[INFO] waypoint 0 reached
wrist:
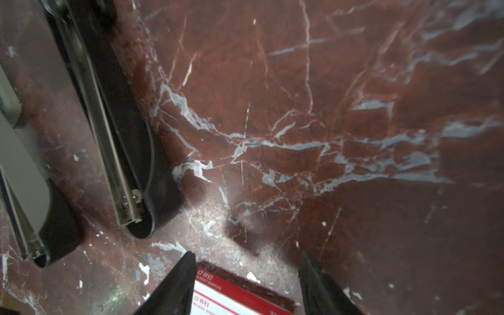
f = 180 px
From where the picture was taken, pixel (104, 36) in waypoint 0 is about 114 millimeters away.
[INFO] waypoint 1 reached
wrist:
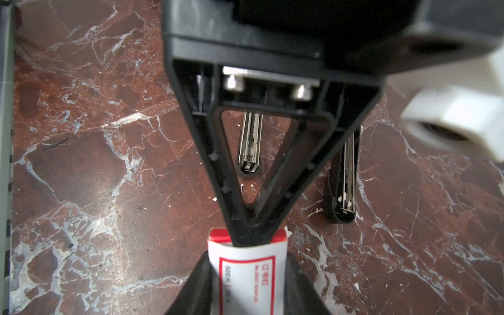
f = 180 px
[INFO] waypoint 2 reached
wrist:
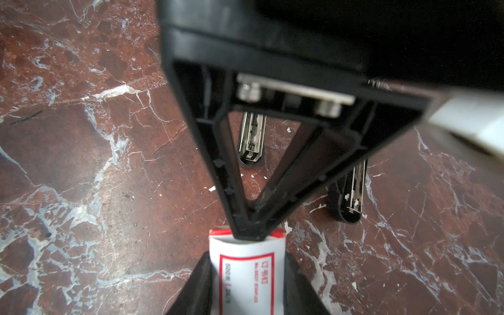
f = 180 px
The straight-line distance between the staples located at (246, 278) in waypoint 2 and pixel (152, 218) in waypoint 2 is 120 millimeters.
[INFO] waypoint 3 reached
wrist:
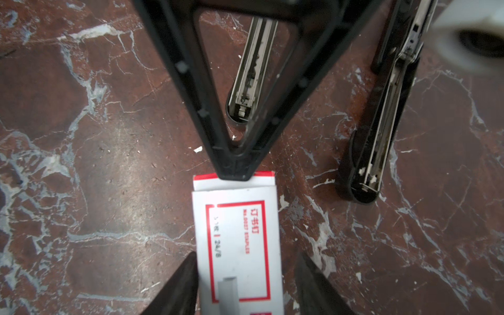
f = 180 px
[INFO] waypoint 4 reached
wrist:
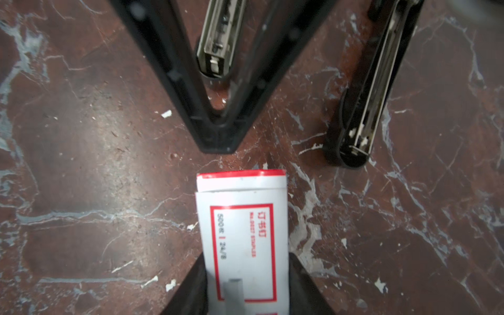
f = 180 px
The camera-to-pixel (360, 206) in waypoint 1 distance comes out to 226 millimeters.
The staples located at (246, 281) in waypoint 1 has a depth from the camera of 82 millimeters.
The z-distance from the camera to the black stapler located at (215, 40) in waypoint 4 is 116 millimeters.
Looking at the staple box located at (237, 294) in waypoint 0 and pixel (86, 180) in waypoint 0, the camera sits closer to the staple box located at (237, 294) in waypoint 0.
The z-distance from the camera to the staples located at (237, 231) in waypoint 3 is 80 millimeters.
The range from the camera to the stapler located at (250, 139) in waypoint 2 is 176 millimeters.
